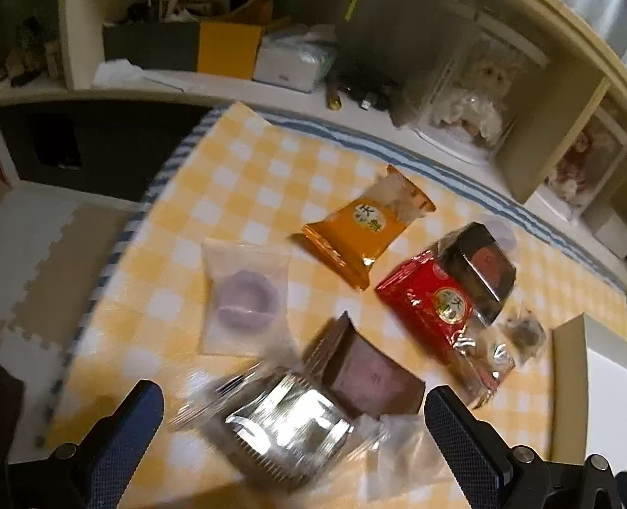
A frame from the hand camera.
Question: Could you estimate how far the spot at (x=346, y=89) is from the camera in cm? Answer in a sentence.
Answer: Relative to the camera, the spot at (x=346, y=89) sits at a depth of 41.9 centimeters.

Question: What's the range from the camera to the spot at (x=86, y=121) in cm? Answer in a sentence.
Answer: The spot at (x=86, y=121) has a depth from the camera of 37.7 centimeters.

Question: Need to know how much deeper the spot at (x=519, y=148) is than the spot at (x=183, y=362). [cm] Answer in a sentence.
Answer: The difference in camera distance, the spot at (x=519, y=148) minus the spot at (x=183, y=362), is 20.9 centimeters.

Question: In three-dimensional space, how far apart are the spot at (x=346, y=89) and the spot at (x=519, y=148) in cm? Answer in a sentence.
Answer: distance from the spot at (x=346, y=89) to the spot at (x=519, y=148) is roughly 26.5 centimeters

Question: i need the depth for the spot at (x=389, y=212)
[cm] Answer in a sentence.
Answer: The range from the camera to the spot at (x=389, y=212) is 25.3 centimeters.

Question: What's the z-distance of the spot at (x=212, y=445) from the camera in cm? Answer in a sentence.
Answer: The estimated depth of the spot at (x=212, y=445) from the camera is 14.5 centimeters.

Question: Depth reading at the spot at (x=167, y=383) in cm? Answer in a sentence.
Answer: The spot at (x=167, y=383) lies at roughly 15.2 centimeters from the camera.

